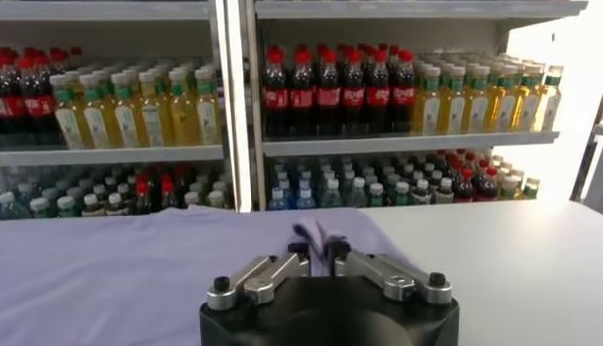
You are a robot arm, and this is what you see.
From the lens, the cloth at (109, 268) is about 31.4 cm away.
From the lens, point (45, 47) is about 112.6 cm away.
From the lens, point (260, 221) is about 38.6 cm away.
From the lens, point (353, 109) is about 91.3 cm away.
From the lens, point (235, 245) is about 34.5 cm away.
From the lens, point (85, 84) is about 86.2 cm away.
